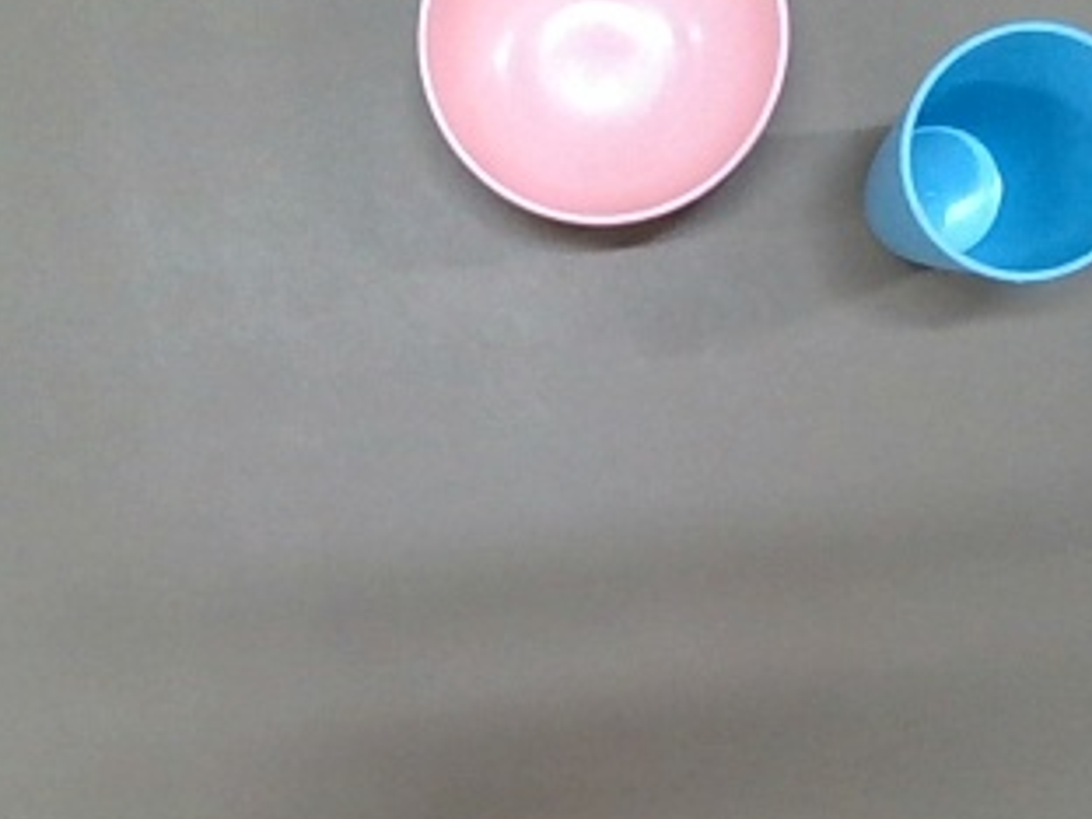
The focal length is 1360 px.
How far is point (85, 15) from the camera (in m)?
0.555
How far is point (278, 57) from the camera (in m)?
0.553
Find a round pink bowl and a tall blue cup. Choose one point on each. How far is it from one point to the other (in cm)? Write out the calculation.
Round pink bowl: pixel (607, 15), depth ≈ 53.2 cm
Tall blue cup: pixel (1013, 173), depth ≈ 52.8 cm
Gap in the image plane ≈ 17.1 cm
Depth gap = 53.2 − 52.8 = 0.4 cm
Distance = √(gap in the image plane² + depth gap²) = √(17.1² + 0.4²) = 17.1 cm
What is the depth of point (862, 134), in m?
0.545
